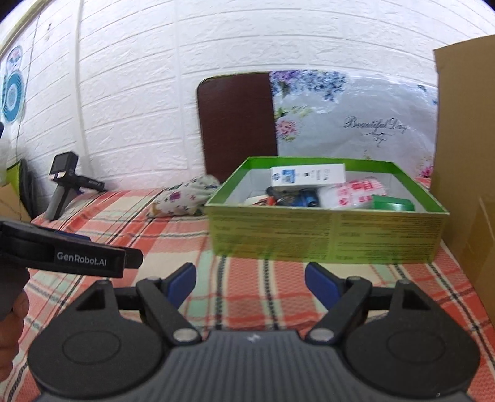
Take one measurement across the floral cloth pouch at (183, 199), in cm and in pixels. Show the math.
Physical size ≈ 5.5 cm
Endpoints: (177, 184), (190, 215)
Apparent size = √((190 − 177)² + (215 − 184)²) = 34 px
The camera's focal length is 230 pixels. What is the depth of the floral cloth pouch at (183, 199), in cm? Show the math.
Distance = focal length × physical size / apparent size = 230 × 5.5 / 34 = 37.2 cm
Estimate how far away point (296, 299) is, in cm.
19.5
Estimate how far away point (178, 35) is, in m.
0.39
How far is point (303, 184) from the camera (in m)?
0.33
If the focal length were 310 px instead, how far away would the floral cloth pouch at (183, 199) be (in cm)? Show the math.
Distance = focal length × physical size / apparent size = 310 × 5.5 / 34 = 50.1 cm
